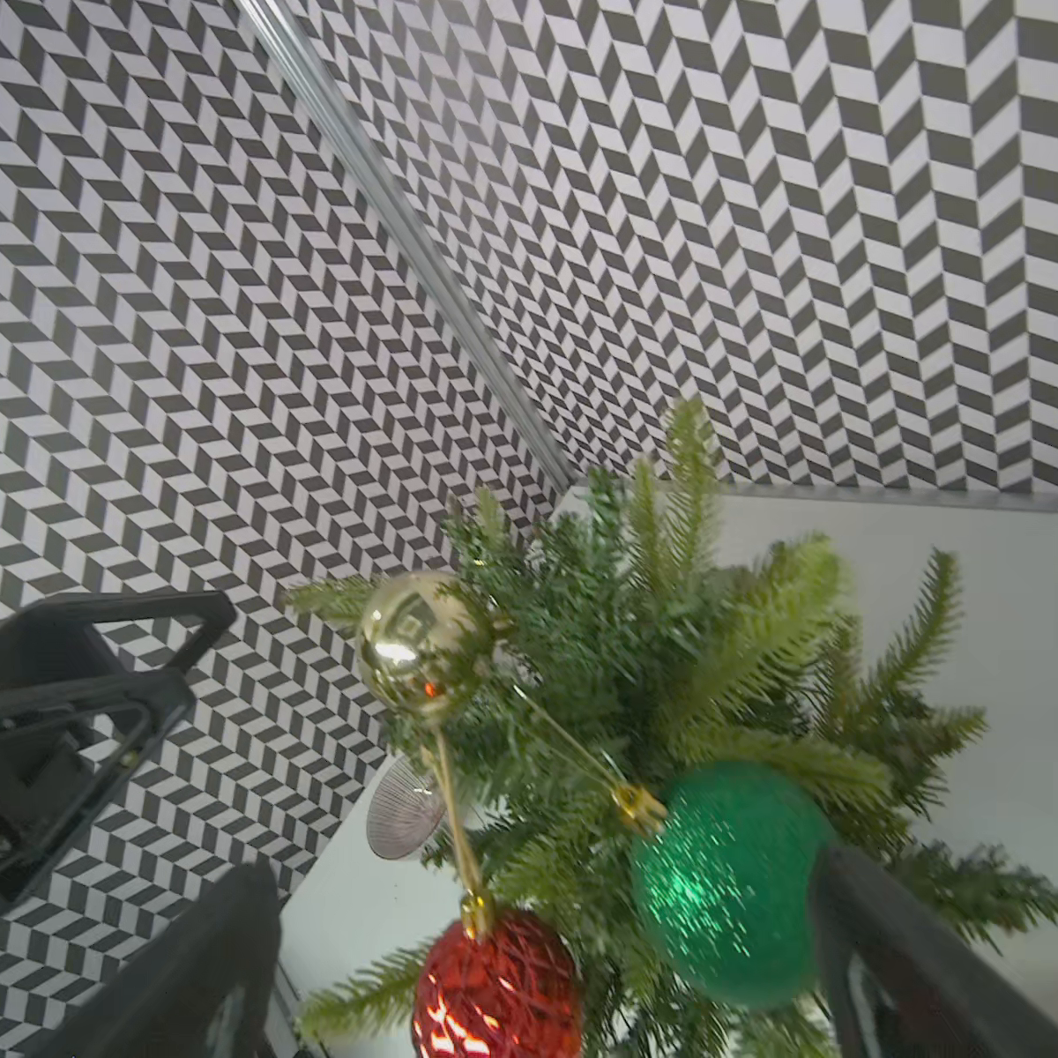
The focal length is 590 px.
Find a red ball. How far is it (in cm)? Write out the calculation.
Position in the image: (499, 989)
Edge pixels: (418, 983), (576, 983)
Size in pixels = 576 − 418 = 158 px
True size ≈ 5.3 cm
Depth = focal length × true size ÷ size in pixels = 590 × 5.3 ÷ 158 = 19.8 cm
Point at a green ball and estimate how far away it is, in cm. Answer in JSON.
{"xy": [722, 872], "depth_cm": 15.3}
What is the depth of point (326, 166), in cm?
69.9
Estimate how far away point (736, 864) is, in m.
0.153
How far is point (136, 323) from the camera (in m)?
0.601
